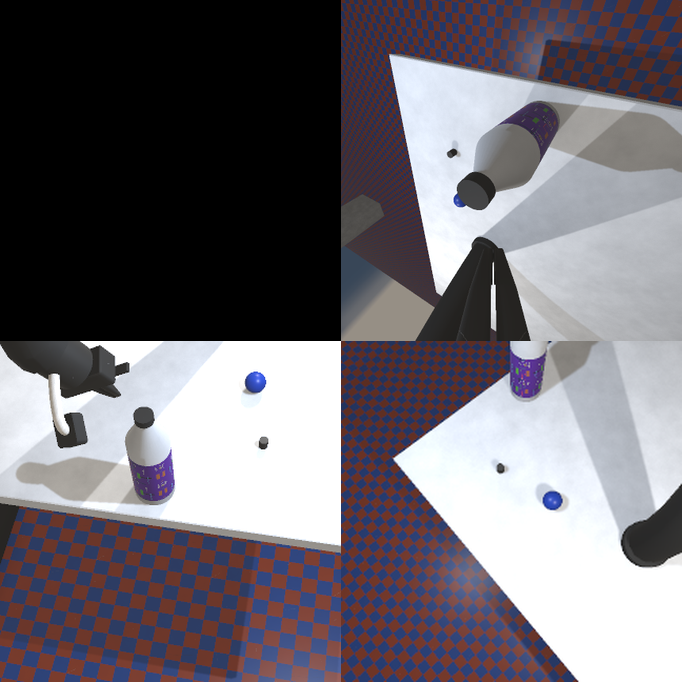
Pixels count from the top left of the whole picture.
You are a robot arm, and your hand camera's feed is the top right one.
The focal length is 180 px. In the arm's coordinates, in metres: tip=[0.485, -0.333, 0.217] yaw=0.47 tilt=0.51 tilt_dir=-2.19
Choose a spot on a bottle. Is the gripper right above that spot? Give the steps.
Bottle: pixel (509, 154)
Spot straight below the gripper: (558, 130)
Offset right in the image: about -0.020 m
Offset up in the image: about 0.028 m, after correcting for the viewing angle (in raw pixels, the point is below the landing spot)
Image right, in the arm's axes = (cos(yaw), sin(yaw)) = (cos(0.47), sin(0.47)) = (0.892, 0.453)
Image up, in the arm's axes = (-sin(yaw), cos(yaw)) = (-0.453, 0.892)
Move = offset right * image right + offset up * image up = -0.020 * (0.892, 0.453) + 0.028 * (-0.453, 0.892) = (-0.031, 0.016) m
New position = tip + move = (0.485, -0.333) + (-0.031, 0.016) = (0.454, -0.317) m
Length of the move = sqrt((-0.031)^2 + 0.016^2) = 0.035 m
Lined up (within 0.02 m)? 0.035 >= 0.02, so no
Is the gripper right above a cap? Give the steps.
Cap: pixel (452, 153)
Spot straight below the gripper: (558, 130)
Offset right in the image: about -0.211 m
Offset up in the image: about -0.081 m
Image right, in the arm's axes = (cos(yaw), sin(yaw)) = (cos(0.47), sin(0.47)) = (0.892, 0.453)
Image up, in the arm's axes = (-sin(yaw), cos(yaw)) = (-0.453, 0.892)
Move = offset right * image right + offset up * image up = -0.211 * (0.892, 0.453) + (-0.081) * (-0.453, 0.892) = (-0.152, -0.168) m
New position = tip + move = (0.485, -0.333) + (-0.152, -0.168) = (0.333, -0.501) m
Length of the move = sqrt((-0.152)^2 + (-0.168)^2) = 0.227 m
Lined up (within 0.02 m)? 0.227 >= 0.02, so no
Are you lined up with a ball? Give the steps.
Ball: pixel (458, 201)
Spot straight below the gripper: (558, 130)
Offset right in the image: about -0.195 m
Offset up in the image: about -0.201 m
Image right, in the arm's axes = (cos(yaw), sin(yaw)) = (cos(0.47), sin(0.47)) = (0.892, 0.453)
Image up, in the arm's axes = (-sin(yaw), cos(yaw)) = (-0.453, 0.892)
Move = offset right * image right + offset up * image up = -0.195 * (0.892, 0.453) + (-0.201) * (-0.453, 0.892) = (-0.083, -0.268) m
New position = tip + move = (0.485, -0.333) + (-0.083, -0.268) = (0.402, -0.601) m
Length of the move = sqrt((-0.083)^2 + (-0.268)^2) = 0.281 m
Lined up (within 0.02 m)? 0.281 >= 0.02, so no
